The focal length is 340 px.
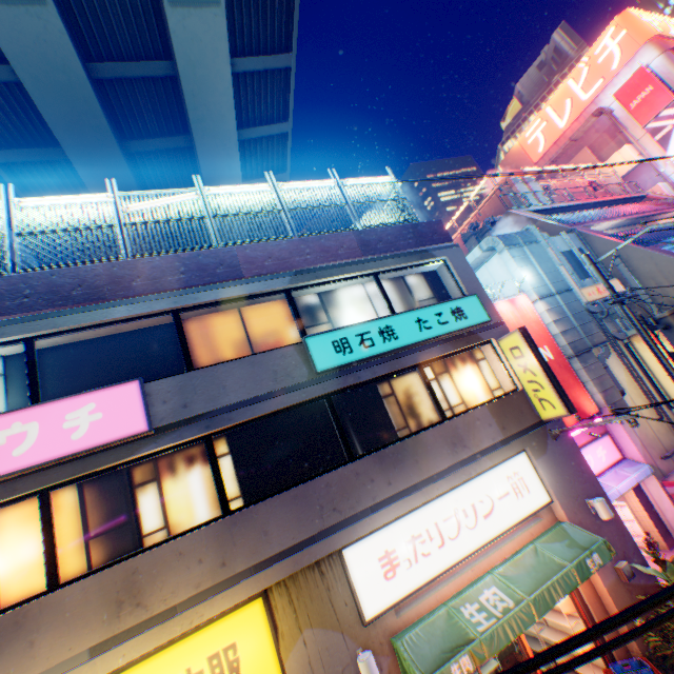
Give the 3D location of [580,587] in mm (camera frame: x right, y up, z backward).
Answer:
(5734, -5882, -7926)

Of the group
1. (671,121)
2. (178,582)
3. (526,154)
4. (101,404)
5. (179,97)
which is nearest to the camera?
(178,582)

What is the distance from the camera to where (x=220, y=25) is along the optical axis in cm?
1288

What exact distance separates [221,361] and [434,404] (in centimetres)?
547

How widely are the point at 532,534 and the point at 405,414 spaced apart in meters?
4.04

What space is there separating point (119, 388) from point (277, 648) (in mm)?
5518

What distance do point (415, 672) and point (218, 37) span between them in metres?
19.9

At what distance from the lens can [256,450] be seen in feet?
24.9

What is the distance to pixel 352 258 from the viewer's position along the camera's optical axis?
9.80m

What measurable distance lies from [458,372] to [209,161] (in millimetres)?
16545

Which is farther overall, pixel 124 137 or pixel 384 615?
pixel 124 137

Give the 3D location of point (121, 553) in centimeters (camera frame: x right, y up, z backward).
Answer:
(-396, -398, -619)

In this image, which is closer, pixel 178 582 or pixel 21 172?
pixel 178 582

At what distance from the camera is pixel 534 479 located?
858cm

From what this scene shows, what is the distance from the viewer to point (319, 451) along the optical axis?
796cm

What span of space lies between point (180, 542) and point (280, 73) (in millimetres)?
20133

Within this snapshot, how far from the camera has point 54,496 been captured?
6266 millimetres

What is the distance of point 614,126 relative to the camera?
3272 centimetres

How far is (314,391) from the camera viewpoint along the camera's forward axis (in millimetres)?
7844

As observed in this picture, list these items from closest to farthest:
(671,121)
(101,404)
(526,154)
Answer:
(101,404) → (671,121) → (526,154)

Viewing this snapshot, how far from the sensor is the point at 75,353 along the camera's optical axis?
7398 mm

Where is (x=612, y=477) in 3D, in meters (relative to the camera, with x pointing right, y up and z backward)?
(9.54, -4.87, -11.68)
